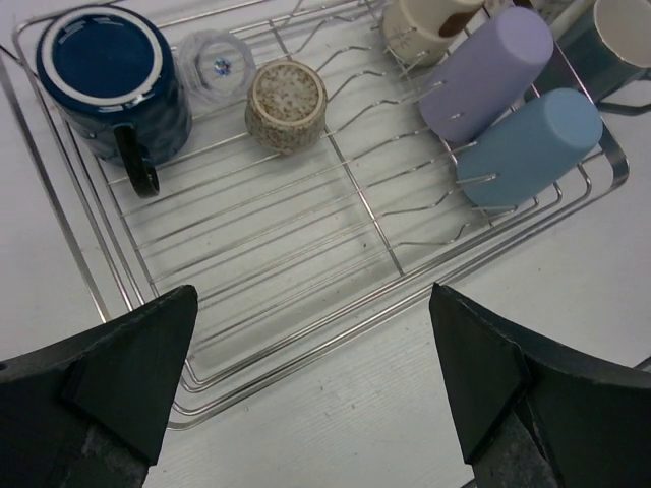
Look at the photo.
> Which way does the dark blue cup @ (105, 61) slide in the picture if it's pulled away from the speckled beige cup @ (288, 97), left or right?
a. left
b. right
a
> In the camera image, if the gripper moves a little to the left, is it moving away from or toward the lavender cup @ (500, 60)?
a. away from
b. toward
a
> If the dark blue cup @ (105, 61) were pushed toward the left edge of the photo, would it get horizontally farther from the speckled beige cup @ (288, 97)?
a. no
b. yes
b
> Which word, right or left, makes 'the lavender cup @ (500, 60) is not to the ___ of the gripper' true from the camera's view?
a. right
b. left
b
